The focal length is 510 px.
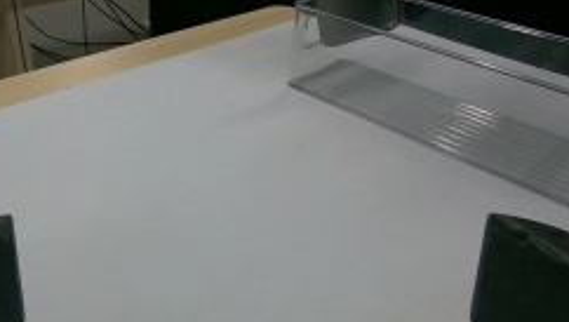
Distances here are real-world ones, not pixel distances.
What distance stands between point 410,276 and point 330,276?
46 millimetres

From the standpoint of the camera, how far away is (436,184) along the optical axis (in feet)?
1.24

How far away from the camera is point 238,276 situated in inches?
10.75

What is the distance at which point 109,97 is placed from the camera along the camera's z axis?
0.43 metres

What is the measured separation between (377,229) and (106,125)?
0.707 feet

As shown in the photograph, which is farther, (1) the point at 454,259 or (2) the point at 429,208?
(2) the point at 429,208

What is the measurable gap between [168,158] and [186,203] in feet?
0.18

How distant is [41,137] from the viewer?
361 millimetres

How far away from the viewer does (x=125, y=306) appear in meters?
0.24

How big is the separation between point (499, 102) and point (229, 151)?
19.8 cm

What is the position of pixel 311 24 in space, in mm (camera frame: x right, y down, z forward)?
(21, -117, 459)

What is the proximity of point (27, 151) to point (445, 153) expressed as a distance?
0.31 metres

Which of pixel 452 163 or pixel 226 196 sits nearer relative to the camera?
pixel 226 196

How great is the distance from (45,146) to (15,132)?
0.108ft

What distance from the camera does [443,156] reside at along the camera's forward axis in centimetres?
41.1

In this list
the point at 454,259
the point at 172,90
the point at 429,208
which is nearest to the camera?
the point at 454,259

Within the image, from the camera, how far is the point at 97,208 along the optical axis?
30.3cm

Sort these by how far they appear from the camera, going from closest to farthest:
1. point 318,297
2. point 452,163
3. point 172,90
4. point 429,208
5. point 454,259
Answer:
point 318,297 → point 454,259 → point 429,208 → point 452,163 → point 172,90

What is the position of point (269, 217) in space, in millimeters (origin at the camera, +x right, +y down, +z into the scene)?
(-10, 35, 320)

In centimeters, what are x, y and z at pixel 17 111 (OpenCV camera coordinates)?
(-21.4, -4.1, 38.7)

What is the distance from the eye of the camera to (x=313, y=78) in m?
0.47

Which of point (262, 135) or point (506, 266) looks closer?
point (506, 266)

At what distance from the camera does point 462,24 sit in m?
0.45
